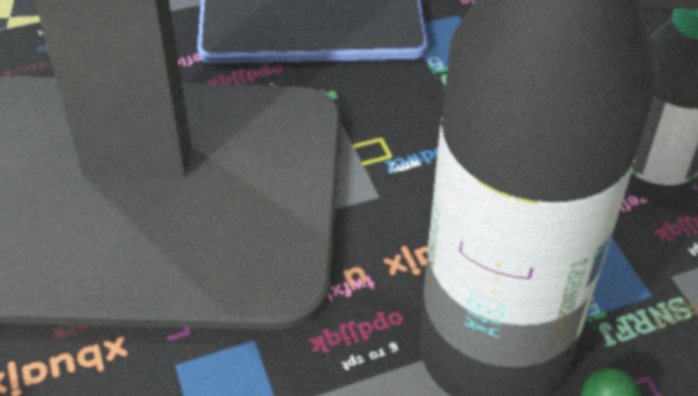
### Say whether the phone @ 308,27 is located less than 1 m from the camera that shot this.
yes

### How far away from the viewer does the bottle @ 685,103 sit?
0.495 m

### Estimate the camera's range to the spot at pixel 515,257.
0.379 m

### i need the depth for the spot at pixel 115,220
0.530 m

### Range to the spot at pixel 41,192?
0.542 m

